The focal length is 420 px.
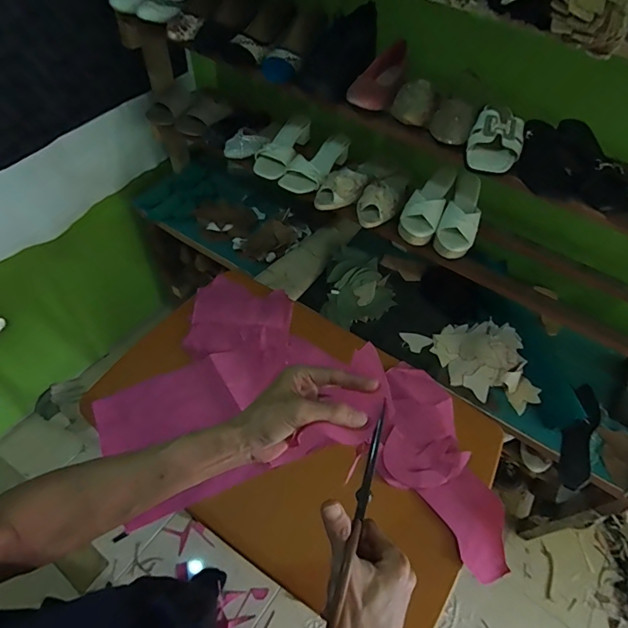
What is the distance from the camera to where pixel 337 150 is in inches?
42.17

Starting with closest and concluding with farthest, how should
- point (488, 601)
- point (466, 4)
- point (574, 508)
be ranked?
point (466, 4), point (574, 508), point (488, 601)

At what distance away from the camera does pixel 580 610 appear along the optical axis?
4.356 feet

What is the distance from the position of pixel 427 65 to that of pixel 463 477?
2.847 feet

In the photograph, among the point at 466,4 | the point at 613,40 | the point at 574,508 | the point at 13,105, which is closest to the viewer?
the point at 613,40

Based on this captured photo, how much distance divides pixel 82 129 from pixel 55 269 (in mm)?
437

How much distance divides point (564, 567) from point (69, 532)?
1.576 meters

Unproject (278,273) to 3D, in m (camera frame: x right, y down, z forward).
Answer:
(-0.097, -0.111, 1.154)

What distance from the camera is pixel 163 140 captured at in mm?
1409

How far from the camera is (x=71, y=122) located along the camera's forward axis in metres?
1.096

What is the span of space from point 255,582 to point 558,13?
59.93 inches

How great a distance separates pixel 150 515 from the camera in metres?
0.743

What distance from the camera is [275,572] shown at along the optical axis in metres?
0.733

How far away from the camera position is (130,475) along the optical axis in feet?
1.308

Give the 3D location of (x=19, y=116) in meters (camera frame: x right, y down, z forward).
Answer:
(-0.690, -0.462, 0.981)

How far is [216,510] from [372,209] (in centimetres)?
70.0

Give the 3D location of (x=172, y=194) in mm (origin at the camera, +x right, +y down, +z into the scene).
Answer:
(-464, -390, 1371)

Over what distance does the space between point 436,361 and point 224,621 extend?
100.4cm

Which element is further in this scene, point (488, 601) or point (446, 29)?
point (488, 601)

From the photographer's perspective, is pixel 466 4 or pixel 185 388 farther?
pixel 185 388

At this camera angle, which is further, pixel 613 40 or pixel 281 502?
pixel 281 502

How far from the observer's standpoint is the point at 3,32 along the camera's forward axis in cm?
93.5

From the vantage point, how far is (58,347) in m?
1.482
